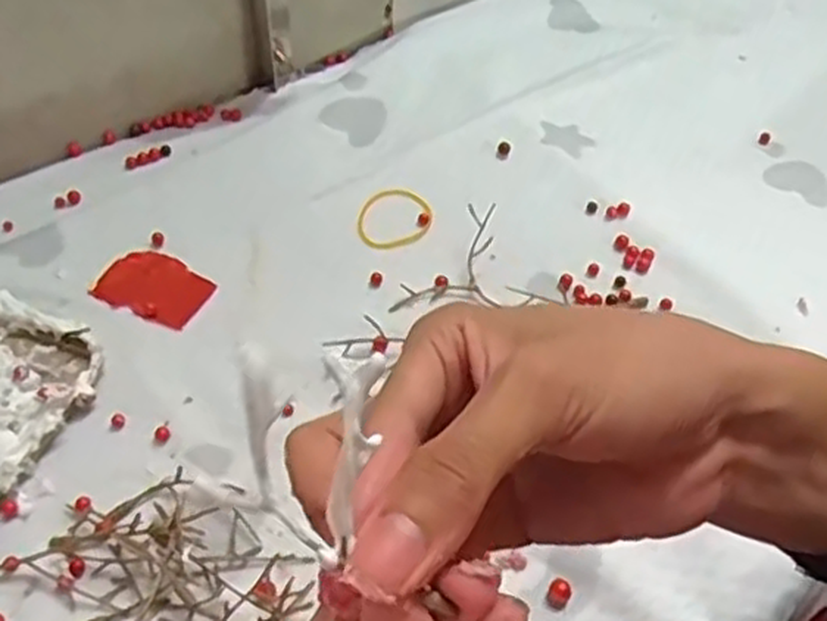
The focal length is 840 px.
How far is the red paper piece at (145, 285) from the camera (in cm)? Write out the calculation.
Opposite edges: (107, 267), (203, 305)
Physical size ≈ 5.8 cm
Size in the image = √((203 − 107)² + (305 − 267)²) = 103 px
Depth = focal length × physical size / size in the image = 840 × 5.8 / 103 = 47.3 cm
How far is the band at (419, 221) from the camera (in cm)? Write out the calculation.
Opposite edges: (356, 219), (432, 219)
Physical size ≈ 4.6 cm
Size in the image = 432 − 356 = 76 px
Depth = focal length × physical size / size in the image = 840 × 4.6 / 76 = 50.8 cm
